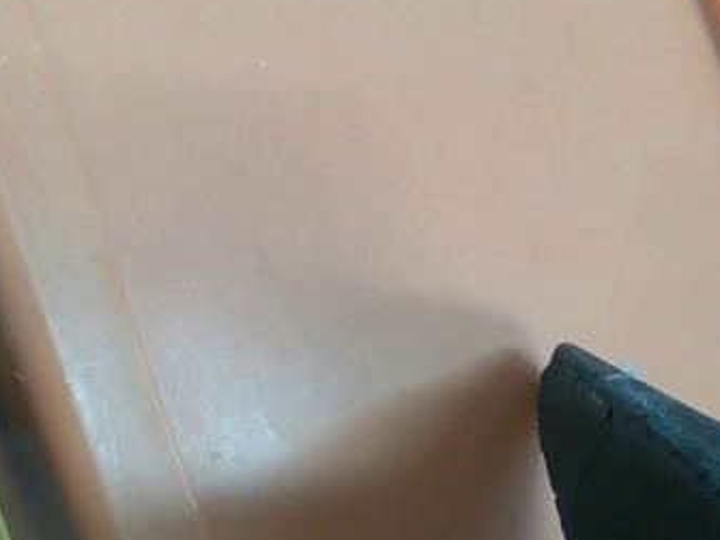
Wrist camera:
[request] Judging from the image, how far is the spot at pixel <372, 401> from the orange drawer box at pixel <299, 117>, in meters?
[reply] 0.043
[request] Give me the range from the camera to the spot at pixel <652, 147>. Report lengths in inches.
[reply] 6.9
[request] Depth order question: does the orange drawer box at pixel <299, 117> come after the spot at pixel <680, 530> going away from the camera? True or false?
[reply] true
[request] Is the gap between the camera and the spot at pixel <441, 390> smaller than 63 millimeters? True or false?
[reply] false
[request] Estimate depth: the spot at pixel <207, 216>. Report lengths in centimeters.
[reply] 12.8
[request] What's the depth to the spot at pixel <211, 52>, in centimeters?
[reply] 13.2
